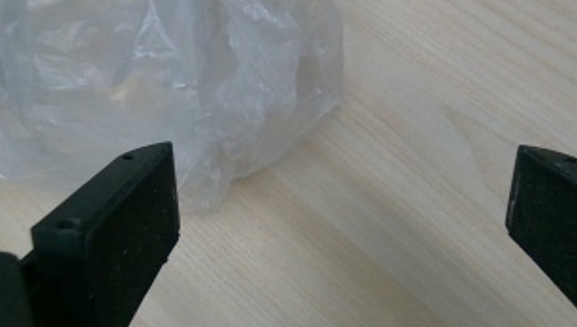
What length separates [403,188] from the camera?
0.560 feet

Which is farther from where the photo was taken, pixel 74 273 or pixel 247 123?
pixel 247 123

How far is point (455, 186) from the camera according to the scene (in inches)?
6.60

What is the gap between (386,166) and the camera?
0.173 meters

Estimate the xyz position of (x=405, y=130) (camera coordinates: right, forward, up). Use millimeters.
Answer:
(51, 174, 14)

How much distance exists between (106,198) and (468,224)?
0.462 ft

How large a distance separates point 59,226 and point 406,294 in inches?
5.35

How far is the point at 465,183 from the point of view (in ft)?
0.548

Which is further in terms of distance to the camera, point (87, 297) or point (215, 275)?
point (215, 275)

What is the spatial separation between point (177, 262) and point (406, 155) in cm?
10.9

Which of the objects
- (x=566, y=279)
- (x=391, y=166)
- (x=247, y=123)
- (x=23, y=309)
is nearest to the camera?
(x=23, y=309)

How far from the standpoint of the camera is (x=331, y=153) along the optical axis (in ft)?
0.583

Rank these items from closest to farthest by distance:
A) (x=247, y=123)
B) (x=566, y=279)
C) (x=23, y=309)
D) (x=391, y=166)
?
(x=23, y=309), (x=566, y=279), (x=247, y=123), (x=391, y=166)

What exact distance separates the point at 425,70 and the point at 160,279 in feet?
0.483

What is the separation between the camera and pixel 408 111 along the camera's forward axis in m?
0.175

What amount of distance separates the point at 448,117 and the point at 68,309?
0.154 m

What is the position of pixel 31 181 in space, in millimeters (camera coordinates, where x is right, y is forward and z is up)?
(-119, 194, -8)

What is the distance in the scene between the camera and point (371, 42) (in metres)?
0.183

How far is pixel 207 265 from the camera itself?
0.585 feet

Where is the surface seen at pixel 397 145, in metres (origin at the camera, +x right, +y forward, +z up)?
(0.047, 0.174, 0.008)

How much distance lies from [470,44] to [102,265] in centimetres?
17.0

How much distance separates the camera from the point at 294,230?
17.5 cm

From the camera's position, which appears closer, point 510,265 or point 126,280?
point 126,280
